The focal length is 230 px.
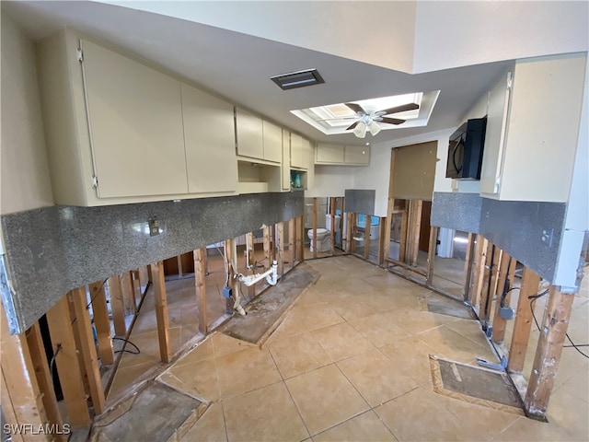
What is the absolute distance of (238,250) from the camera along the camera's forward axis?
711cm

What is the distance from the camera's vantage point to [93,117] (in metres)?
1.13

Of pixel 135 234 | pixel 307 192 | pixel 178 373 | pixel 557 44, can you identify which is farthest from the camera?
pixel 307 192

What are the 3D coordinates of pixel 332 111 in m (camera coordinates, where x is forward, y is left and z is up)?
(3.04, -0.50, 1.44)

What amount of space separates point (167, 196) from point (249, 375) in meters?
1.91

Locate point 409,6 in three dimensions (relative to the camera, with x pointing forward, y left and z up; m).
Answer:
(1.35, -0.67, 1.25)

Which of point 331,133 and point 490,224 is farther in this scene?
point 331,133

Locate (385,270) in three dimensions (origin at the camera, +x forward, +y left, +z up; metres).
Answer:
(5.00, -1.97, -1.07)

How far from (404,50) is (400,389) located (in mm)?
2721

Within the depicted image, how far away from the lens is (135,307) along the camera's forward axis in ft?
12.2

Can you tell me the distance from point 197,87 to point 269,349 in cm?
268

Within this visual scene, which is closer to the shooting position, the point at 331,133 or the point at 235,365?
the point at 235,365

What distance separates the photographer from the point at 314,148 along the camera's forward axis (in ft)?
14.5

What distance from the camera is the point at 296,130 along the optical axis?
343cm

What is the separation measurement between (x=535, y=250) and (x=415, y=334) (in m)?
1.73

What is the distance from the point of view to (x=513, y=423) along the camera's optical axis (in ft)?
5.89

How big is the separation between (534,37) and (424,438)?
8.75ft

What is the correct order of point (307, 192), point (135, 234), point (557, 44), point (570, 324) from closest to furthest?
point (557, 44)
point (135, 234)
point (570, 324)
point (307, 192)

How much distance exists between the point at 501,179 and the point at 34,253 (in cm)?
262

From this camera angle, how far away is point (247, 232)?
317 centimetres

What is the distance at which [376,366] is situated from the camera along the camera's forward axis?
2385 mm

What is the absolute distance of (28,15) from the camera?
37.6 inches

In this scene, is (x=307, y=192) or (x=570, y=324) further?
(x=307, y=192)
